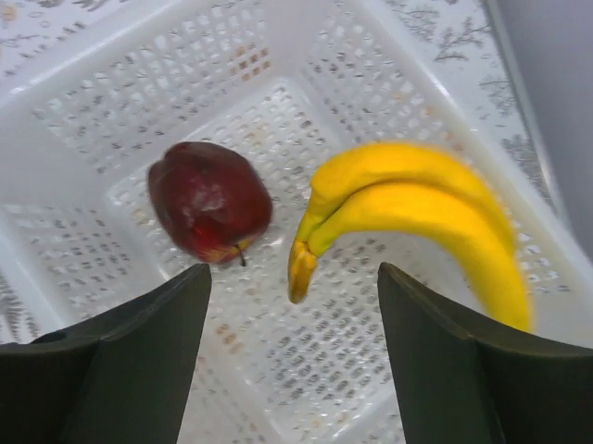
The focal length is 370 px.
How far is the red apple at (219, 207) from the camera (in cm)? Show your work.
Physical size ≈ 8.6 cm
Opposite edges: (152, 166), (262, 233)
Apparent size = √((262 - 152)² + (233 - 166)²) = 129 px
Depth = focal length × physical size / apparent size = 370 × 8.6 / 129 = 24.7 cm
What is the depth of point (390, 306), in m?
0.131
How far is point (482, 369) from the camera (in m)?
0.066
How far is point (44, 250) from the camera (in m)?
0.192
